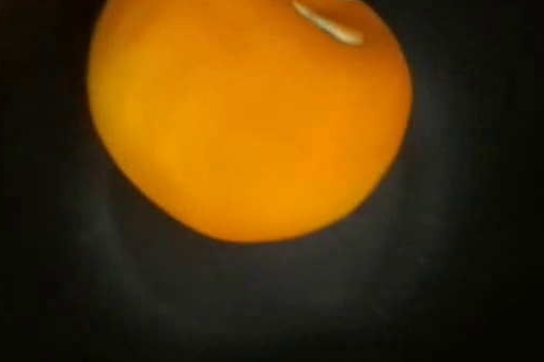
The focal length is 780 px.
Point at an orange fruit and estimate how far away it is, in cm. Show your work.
Pixel: (250, 93)
Edges: (105, 4), (377, 182)
Span in the image = sqrt((377 - 105)^2 + (182 - 4)^2) = 325 px
Physical span: about 7.8 cm
Depth = focal length * physical span / span in the image = 780 * 7.8 / 325 = 18.7 cm
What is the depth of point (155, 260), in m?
0.25
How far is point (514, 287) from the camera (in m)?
0.22
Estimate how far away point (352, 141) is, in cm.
18.0
